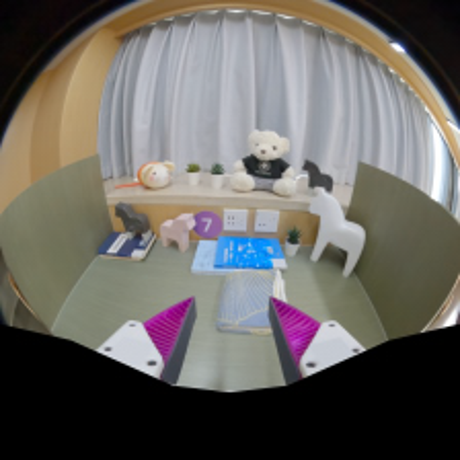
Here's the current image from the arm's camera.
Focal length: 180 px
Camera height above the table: 41.3 cm
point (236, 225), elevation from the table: 8.4 cm
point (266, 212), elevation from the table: 14.0 cm
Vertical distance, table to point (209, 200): 17.8 cm
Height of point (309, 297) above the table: 0.0 cm
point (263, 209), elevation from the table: 15.2 cm
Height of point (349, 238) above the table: 15.0 cm
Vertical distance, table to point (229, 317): 2.3 cm
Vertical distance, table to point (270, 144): 38.4 cm
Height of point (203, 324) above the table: 0.0 cm
